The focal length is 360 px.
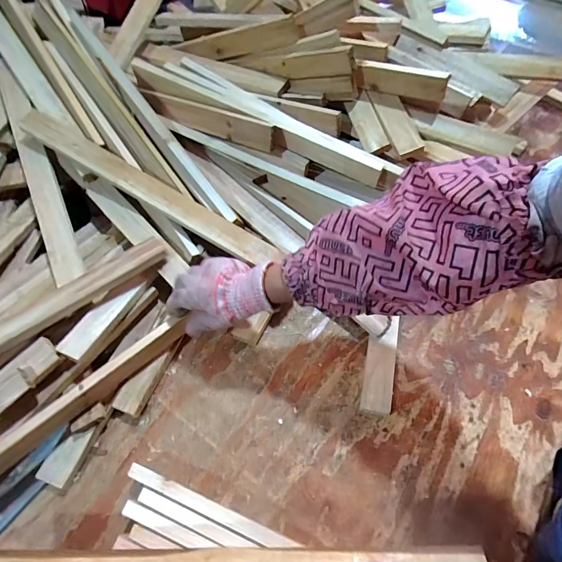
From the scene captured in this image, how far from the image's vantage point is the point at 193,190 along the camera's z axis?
1.883 feet

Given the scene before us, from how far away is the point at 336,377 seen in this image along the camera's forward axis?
0.522 meters

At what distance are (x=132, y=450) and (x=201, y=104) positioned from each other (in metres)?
0.550

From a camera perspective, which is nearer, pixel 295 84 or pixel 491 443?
pixel 491 443

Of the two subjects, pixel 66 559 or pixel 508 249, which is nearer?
pixel 508 249

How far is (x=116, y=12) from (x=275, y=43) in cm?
80.7

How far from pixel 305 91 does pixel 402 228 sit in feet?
1.390

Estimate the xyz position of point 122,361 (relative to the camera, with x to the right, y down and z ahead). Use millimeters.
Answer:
(-210, 107, 475)

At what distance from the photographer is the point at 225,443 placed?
0.477 m

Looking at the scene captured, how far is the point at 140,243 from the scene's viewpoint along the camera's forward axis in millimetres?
539

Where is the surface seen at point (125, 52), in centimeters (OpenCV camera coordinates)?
(-31.4, -46.1, 72.6)

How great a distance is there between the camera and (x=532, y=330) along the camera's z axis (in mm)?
552

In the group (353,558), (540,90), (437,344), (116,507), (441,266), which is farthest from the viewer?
(540,90)

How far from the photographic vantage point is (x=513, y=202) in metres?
0.250

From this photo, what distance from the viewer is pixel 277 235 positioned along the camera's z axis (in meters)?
0.576

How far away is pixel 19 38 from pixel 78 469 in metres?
0.744

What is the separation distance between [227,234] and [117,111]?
303 millimetres

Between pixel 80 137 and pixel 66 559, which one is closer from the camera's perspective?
pixel 66 559

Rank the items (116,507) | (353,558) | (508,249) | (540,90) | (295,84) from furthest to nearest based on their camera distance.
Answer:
(540,90) > (295,84) > (116,507) > (353,558) > (508,249)

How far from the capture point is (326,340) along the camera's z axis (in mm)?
549

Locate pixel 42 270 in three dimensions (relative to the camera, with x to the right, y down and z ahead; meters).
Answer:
(-0.365, -0.016, 0.549)

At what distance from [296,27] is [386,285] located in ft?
1.646

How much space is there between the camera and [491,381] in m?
0.512
